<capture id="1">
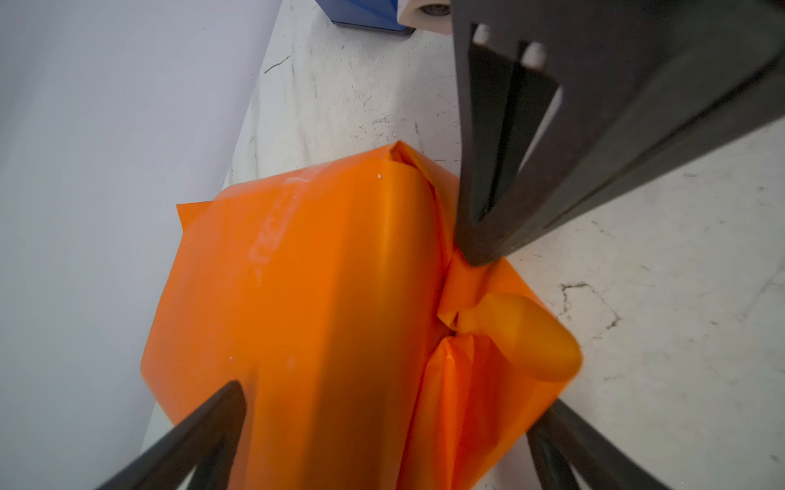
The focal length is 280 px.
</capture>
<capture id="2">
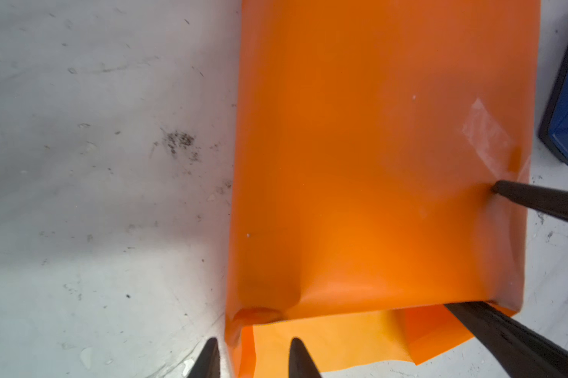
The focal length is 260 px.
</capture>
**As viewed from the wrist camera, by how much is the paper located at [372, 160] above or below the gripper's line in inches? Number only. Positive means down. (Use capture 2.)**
-2.3

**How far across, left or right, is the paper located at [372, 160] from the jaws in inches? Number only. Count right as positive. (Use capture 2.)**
1.8

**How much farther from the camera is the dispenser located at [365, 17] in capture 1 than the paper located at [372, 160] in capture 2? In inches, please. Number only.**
6.5

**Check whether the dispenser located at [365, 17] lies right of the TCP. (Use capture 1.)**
No

